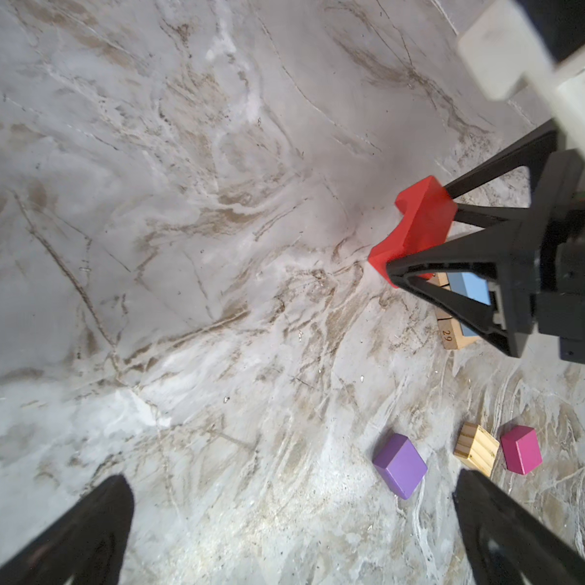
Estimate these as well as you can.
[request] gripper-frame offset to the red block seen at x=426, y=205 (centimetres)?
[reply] 8.3 centimetres right; 4.6 centimetres up; 15.0 centimetres forward
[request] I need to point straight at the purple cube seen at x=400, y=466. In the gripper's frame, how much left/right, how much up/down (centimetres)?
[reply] 7.6 centimetres right; 11.7 centimetres down
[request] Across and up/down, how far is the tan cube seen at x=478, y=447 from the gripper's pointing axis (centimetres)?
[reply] 15.2 centimetres right; 13.4 centimetres down
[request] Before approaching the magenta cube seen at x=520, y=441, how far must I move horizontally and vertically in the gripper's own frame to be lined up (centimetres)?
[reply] 20.2 centimetres right; 14.8 centimetres down
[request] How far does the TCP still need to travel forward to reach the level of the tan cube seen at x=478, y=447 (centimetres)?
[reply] About 13.4 centimetres
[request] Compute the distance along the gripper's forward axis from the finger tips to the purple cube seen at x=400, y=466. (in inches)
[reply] About 4.1 inches
